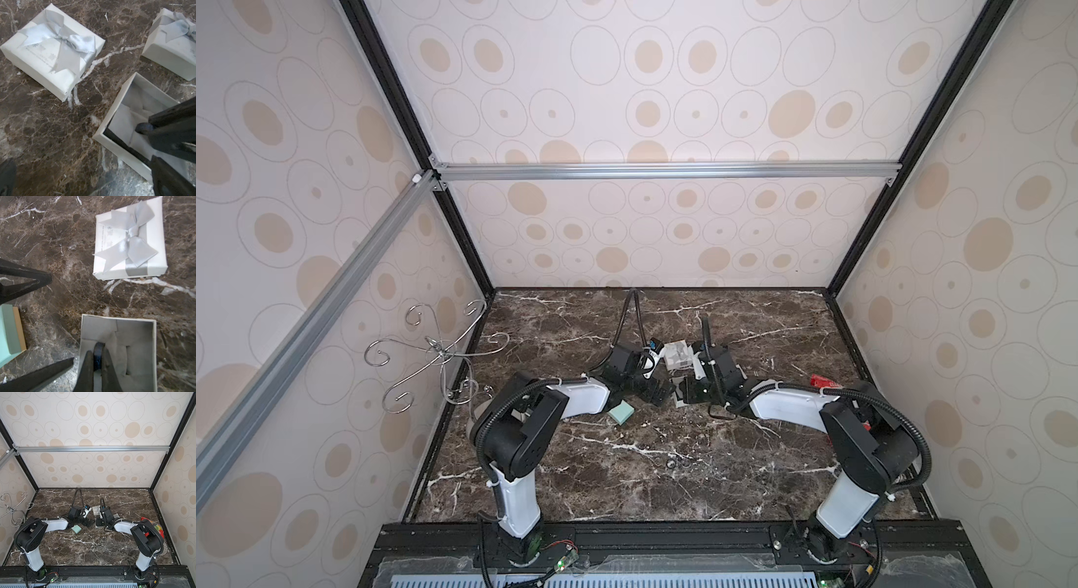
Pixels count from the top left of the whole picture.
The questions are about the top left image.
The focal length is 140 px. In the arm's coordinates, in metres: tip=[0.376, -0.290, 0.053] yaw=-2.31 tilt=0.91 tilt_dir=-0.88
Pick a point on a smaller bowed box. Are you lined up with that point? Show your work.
Smaller bowed box: at (178, 45)
Spot straight below the gripper: (75, 161)
Gap right in the image: about 0.129 m
Gap up in the image: about 0.127 m
Image right, in the arm's axes = (cos(yaw), sin(yaw)) = (cos(-2.31), sin(-2.31)) = (-0.674, -0.739)
Image up, in the arm's axes = (-sin(yaw), cos(yaw)) = (0.739, -0.674)
Move = gap right * image right + gap up * image up = 0.129 * (-0.674, -0.739) + 0.127 * (0.739, -0.674) = (0.007, -0.181) m
Goal = tip + move = (0.376, -0.290) + (0.007, -0.181) = (0.383, -0.471) m
Distance to move = sqrt(0.007^2 + (-0.181)^2) = 0.181 m
Lined up (within 0.02 m)? 0.181 >= 0.02, so no
